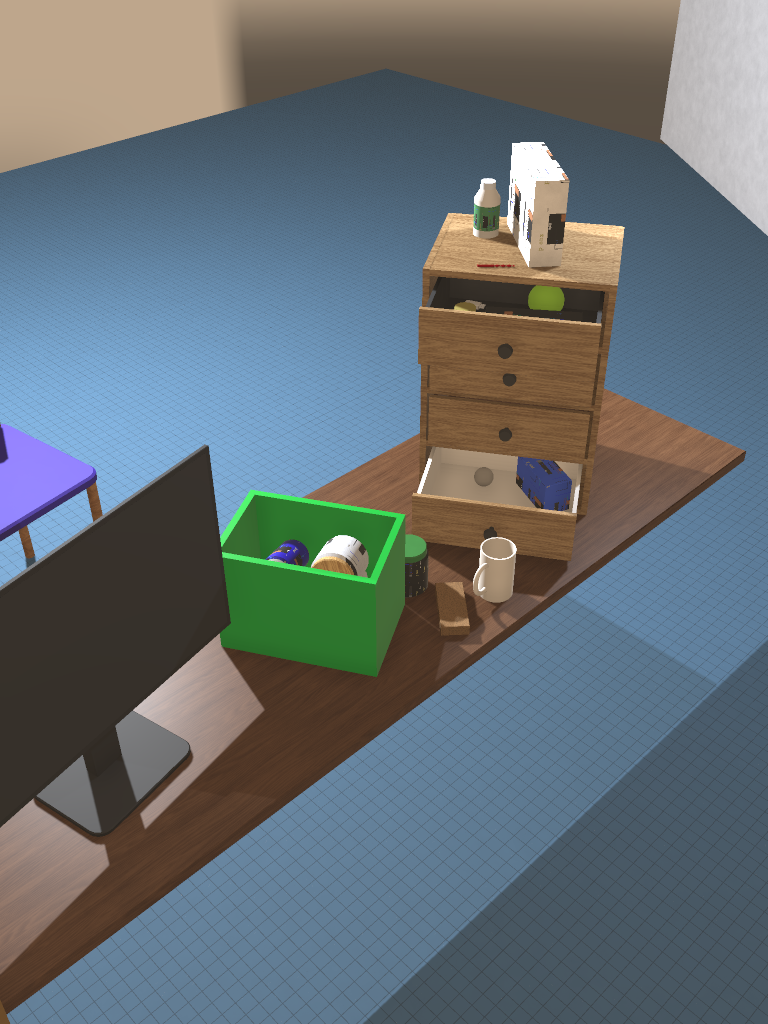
does pixel (190,752) exceed 3 meters in distance from the camera
=> No
Does the gap between the lens and the mug near (495,570) exceed 0.83 meters?
=> Yes
Quick check: how far is the ball near (483,476) from pixel (414,527)? Answer in m.
=> 0.23
Identify the one closer to the camera: the monitor near (108,650) or pixel (414,527).
=> monitor near (108,650)
Looking at this photo, what's the depth of the ball near (483,476)? Answer in m.
=> 2.33
Judging from the image, how far is the mug near (495,570) from the box near (544,483)? Answer in m.
=> 0.29
whether pixel (67,549) is farther from the viewer than pixel (443,626)
=> No
